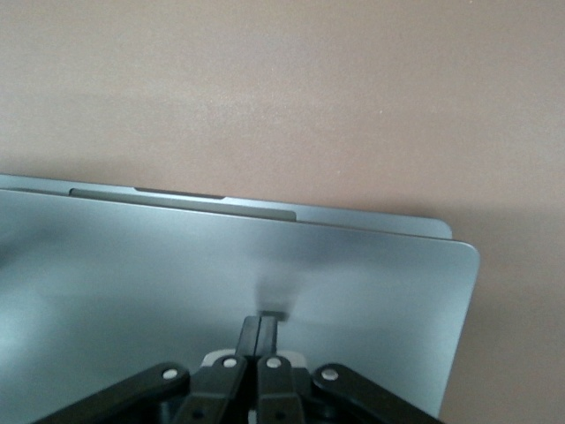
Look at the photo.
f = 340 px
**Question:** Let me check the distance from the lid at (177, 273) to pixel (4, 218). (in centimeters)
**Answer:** 9.0 cm

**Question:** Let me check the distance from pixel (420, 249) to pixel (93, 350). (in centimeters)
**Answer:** 16.9 cm

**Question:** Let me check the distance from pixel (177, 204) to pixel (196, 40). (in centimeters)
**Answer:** 9.3 cm

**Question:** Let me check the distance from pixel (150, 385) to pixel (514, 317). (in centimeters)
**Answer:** 19.5 cm

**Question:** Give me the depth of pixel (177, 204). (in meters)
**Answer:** 0.194 m

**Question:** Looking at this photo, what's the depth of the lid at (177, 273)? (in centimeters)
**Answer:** 16.4 cm

